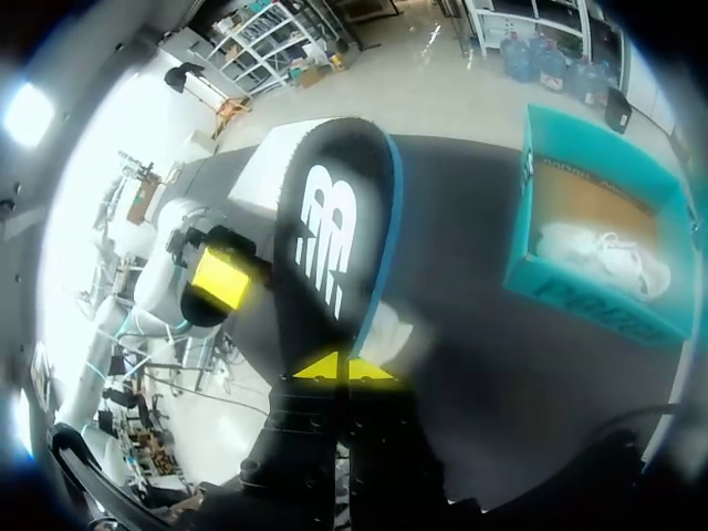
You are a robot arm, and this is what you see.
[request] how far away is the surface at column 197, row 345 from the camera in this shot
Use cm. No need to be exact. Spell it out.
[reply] one hundred sixty-three centimetres
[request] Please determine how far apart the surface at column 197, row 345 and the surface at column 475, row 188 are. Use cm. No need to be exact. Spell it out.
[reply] two hundred thirteen centimetres
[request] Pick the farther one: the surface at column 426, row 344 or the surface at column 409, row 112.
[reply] the surface at column 409, row 112
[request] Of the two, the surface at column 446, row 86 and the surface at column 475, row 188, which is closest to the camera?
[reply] the surface at column 475, row 188
